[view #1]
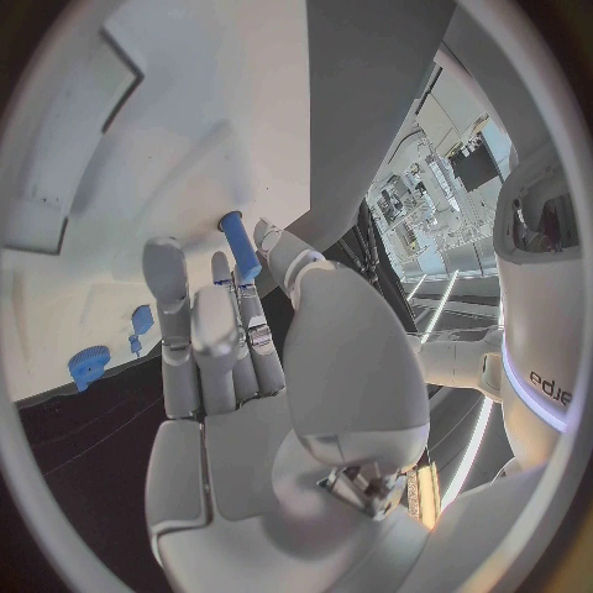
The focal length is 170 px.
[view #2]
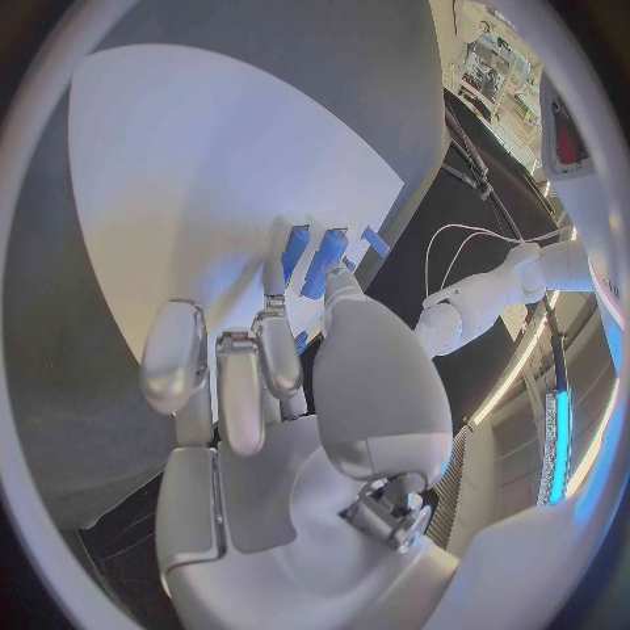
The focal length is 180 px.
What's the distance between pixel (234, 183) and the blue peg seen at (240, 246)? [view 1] Pixel (234, 183) and the blue peg seen at (240, 246) are 37 millimeters apart.
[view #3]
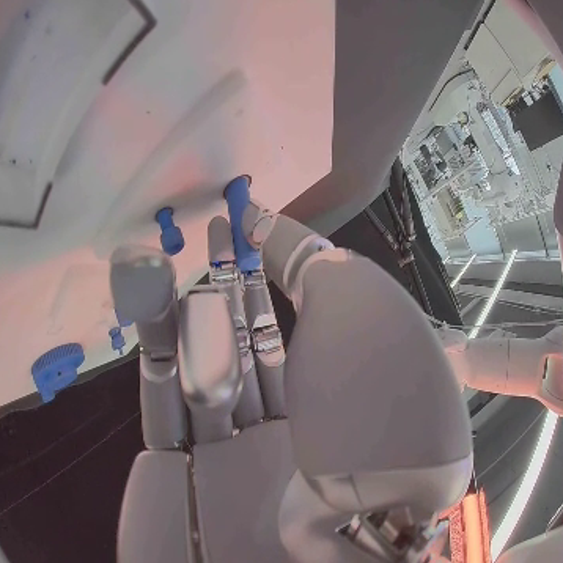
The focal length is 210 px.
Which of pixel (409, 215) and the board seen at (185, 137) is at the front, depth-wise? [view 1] Of pixel (409, 215) and the board seen at (185, 137), the one in front from the camera's view is the board seen at (185, 137).
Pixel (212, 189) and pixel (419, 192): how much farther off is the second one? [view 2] Compared with pixel (212, 189), pixel (419, 192) is farther from the lens by 347 millimeters.
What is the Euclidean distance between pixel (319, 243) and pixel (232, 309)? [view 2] Pixel (232, 309) lies at a distance from pixel (319, 243) of about 83 millimeters.
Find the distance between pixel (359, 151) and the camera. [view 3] Judging by eye, pixel (359, 151) is 219 millimeters from the camera.
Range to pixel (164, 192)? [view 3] The range from the camera to pixel (164, 192) is 101 millimeters.
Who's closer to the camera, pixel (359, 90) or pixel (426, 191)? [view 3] For pixel (359, 90) versus pixel (426, 191), closer to the camera is pixel (359, 90).
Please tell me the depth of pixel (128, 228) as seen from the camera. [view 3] The distance between the lens and pixel (128, 228) is 102 millimeters.
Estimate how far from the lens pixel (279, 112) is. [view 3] The camera depth at pixel (279, 112) is 106 millimeters.
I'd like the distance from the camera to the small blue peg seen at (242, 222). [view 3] Seen from the camera, the small blue peg seen at (242, 222) lies at a depth of 122 millimeters.
